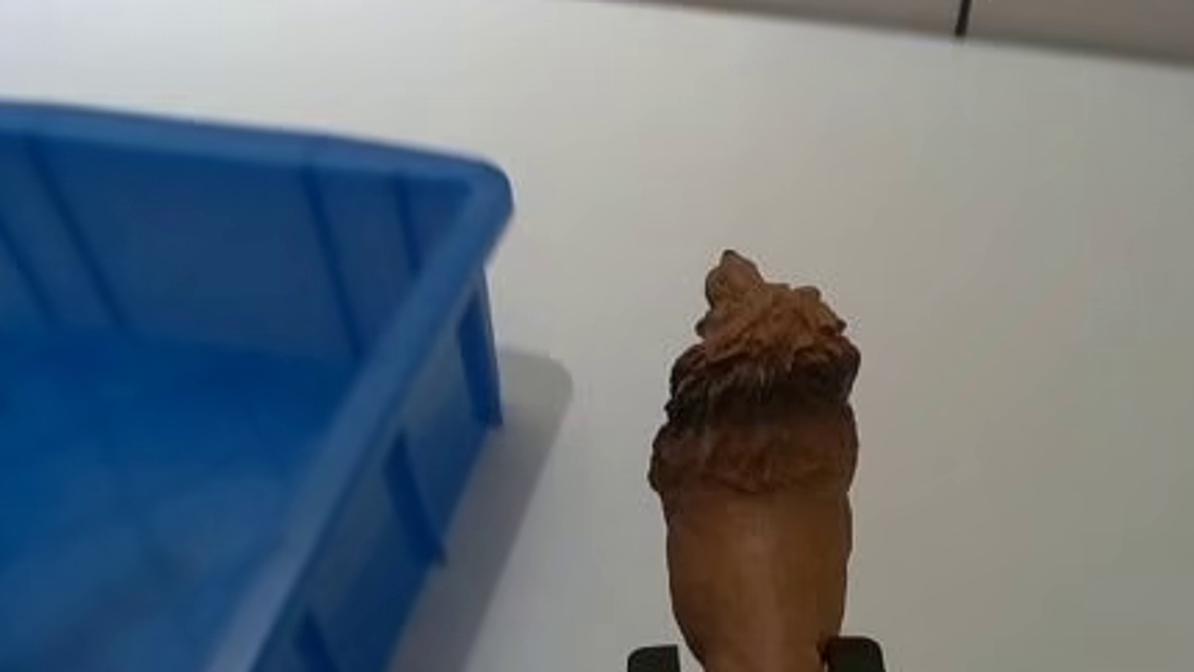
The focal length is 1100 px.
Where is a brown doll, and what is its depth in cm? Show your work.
Location: (756, 445)
Opposite edges: (669, 574), (844, 585)
Apparent size = √((844 - 669)² + (585 - 574)²) = 175 px
Real size ≈ 2.7 cm
Depth = focal length · real size / apparent size = 1100 · 2.7 / 175 = 17.0 cm
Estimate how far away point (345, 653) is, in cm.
22.1
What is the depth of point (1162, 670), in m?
0.257
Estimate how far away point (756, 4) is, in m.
0.482
